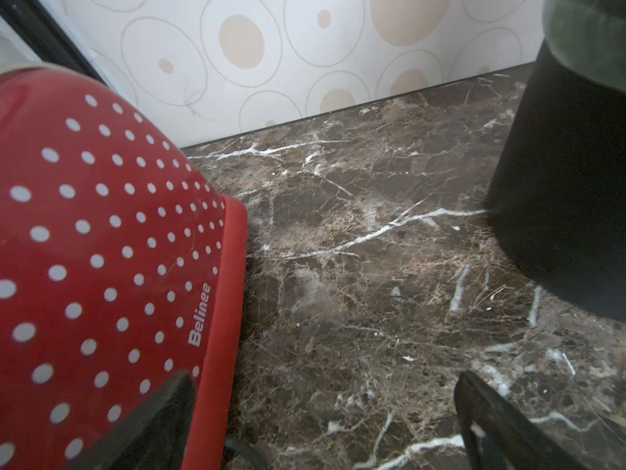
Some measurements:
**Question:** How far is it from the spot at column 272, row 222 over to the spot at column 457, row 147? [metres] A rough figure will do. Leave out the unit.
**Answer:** 0.23

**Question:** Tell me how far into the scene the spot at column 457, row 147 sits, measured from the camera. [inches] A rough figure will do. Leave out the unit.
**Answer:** 12

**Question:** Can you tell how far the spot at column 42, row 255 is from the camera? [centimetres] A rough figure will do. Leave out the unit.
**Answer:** 12

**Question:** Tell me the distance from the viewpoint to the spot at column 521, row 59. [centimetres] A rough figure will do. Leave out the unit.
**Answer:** 37

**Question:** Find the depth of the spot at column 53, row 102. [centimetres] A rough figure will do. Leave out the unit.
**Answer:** 14

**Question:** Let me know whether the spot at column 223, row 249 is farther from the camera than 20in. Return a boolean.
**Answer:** False

